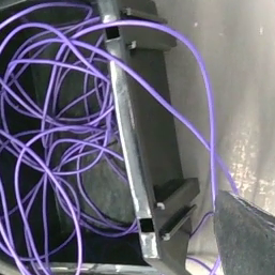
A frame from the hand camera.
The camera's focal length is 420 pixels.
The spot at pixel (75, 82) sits 28.6 cm from the camera.
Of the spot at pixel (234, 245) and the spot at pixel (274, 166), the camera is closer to the spot at pixel (234, 245).
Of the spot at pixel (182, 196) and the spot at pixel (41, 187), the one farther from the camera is the spot at pixel (41, 187).
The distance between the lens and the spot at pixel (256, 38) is 23.9 cm.
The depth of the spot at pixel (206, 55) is 25.1 cm.
